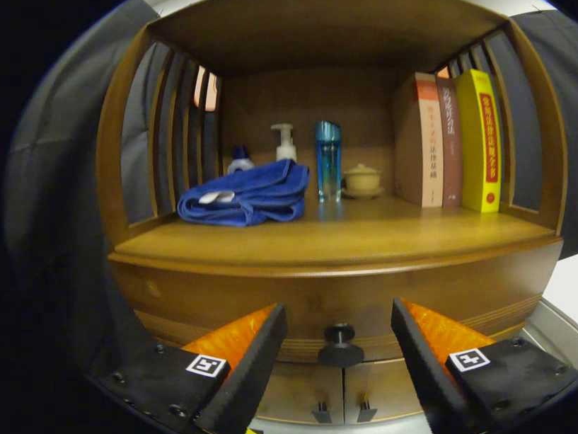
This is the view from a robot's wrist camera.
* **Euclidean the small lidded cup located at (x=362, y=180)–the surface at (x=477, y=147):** 235 millimeters
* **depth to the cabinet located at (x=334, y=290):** 173 millimeters
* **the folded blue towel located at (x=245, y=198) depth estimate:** 306 millimeters
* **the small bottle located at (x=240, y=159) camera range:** 514 millimeters
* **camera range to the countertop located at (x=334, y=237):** 237 millimeters
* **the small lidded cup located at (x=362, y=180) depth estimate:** 437 millimeters
